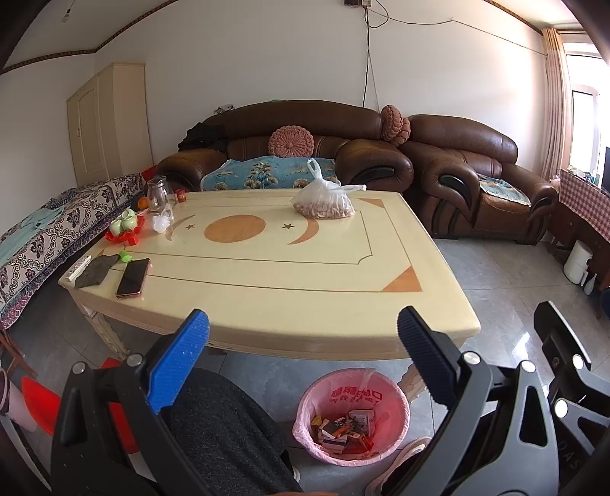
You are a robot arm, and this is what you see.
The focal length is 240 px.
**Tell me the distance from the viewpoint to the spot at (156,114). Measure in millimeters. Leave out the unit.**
2074

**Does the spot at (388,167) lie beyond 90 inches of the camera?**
No.

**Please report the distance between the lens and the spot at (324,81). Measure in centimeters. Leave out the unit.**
179.4

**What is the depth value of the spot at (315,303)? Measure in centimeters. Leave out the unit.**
46.2

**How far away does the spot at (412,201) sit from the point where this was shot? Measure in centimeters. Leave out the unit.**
155.9

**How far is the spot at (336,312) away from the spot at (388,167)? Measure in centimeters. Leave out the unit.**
115.2

